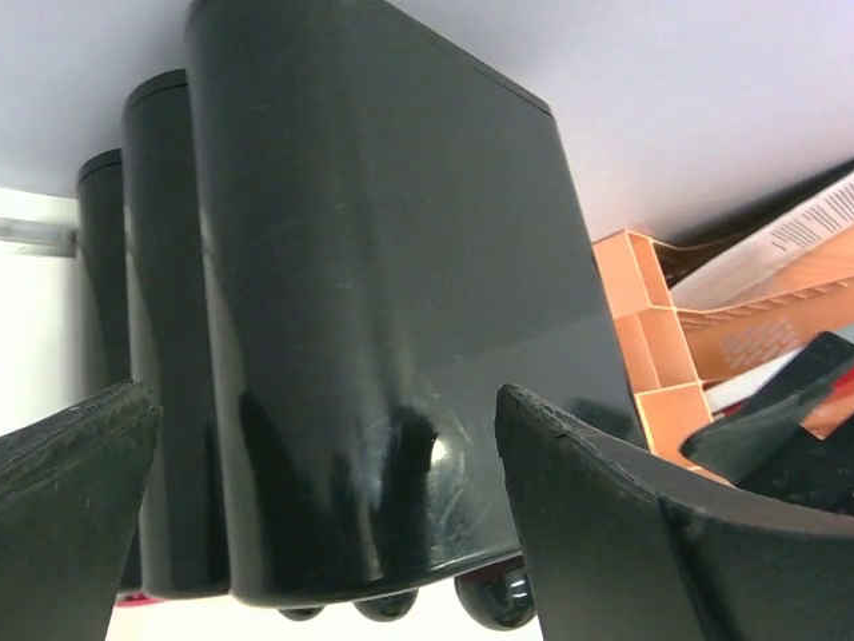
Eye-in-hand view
How far am I from the black knob seen at (x=493, y=588), measured at the fingertips (m)? Around 0.099 metres, I'd say.
